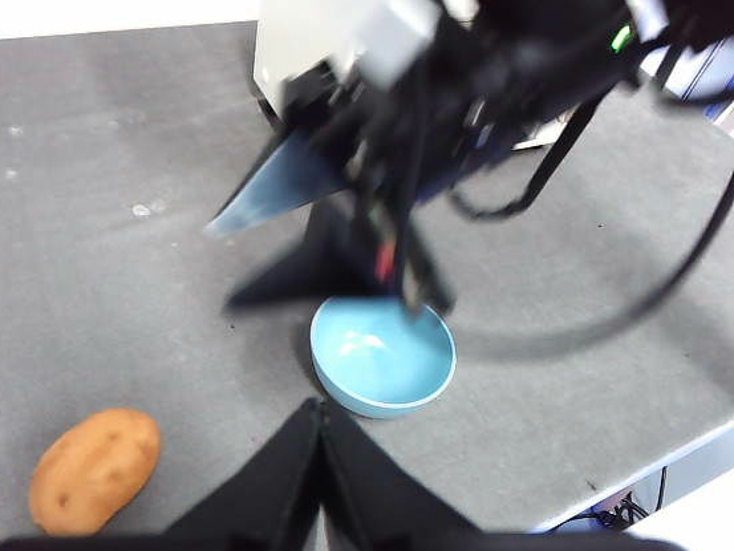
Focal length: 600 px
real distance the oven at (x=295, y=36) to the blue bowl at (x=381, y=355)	34.1 centimetres.
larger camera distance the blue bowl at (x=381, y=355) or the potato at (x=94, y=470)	The blue bowl.
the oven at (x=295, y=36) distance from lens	62.3 centimetres.
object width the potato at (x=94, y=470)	6.3 centimetres.
